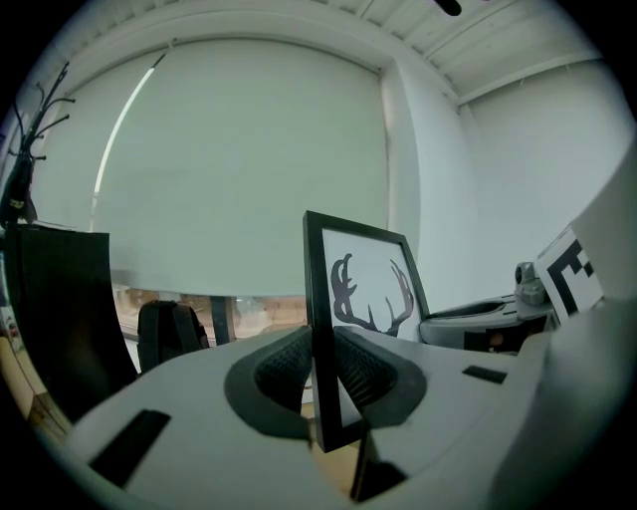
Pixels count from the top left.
Question: Is point column 316, row 157 more distant from the camera than 200 centimeters?
Answer: no

Question: How much distance separates the camera from point column 246, row 246? Answer in a sentence.
Answer: The distance between the lens and point column 246, row 246 is 58.4 centimeters.

Question: Which is nearer to the camera, would you say: point column 325, row 254 or point column 260, row 140? Answer in a sentence.
Answer: Of point column 325, row 254 and point column 260, row 140, the camera is closer to point column 325, row 254.

Question: Farther one, point column 399, row 250 or point column 294, row 184? Answer in a sentence.
Answer: Of point column 399, row 250 and point column 294, row 184, the more distant from the viewpoint is point column 294, row 184.

Question: How much distance separates the camera from point column 341, row 319? Tell me briefly.
Answer: Point column 341, row 319 is at a depth of 12.1 centimeters.

Question: If you stretched a string from point column 294, row 184 straight to point column 316, row 157, how long would it be? Answer in a sentence.
Answer: The Euclidean distance from point column 294, row 184 to point column 316, row 157 measures 18.8 centimeters.

